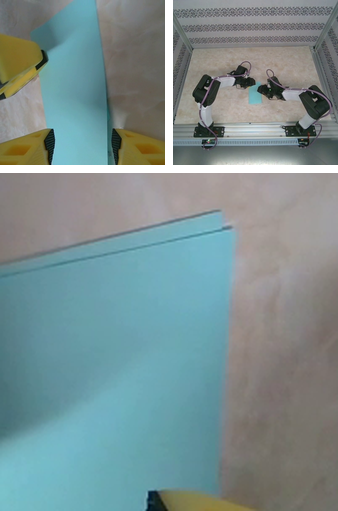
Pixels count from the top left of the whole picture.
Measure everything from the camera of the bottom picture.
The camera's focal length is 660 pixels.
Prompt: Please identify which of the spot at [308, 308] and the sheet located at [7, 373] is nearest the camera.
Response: the sheet located at [7, 373]

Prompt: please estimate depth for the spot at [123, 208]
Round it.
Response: 0.11 m

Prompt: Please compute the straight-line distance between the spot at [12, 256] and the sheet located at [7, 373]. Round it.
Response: 0.02 m

